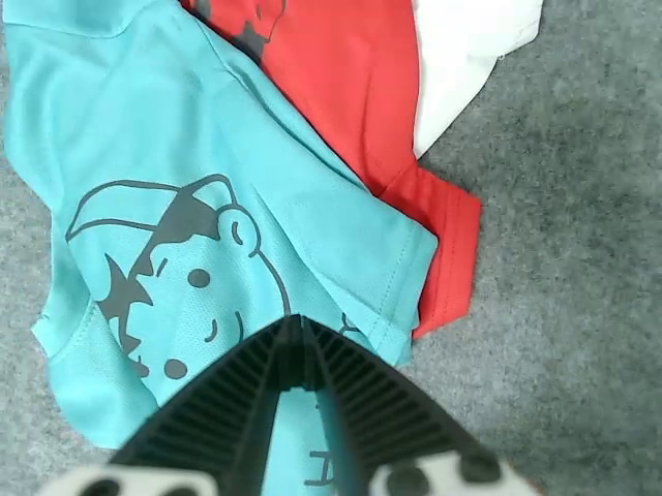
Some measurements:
greater camera distance (the point at (591, 401), the point at (181, 416)): point at (591, 401)
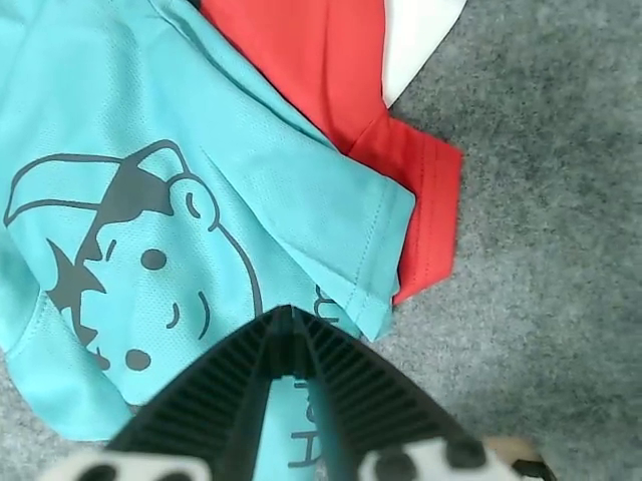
greater camera distance (the point at (6, 447), the point at (230, 233)): point at (6, 447)
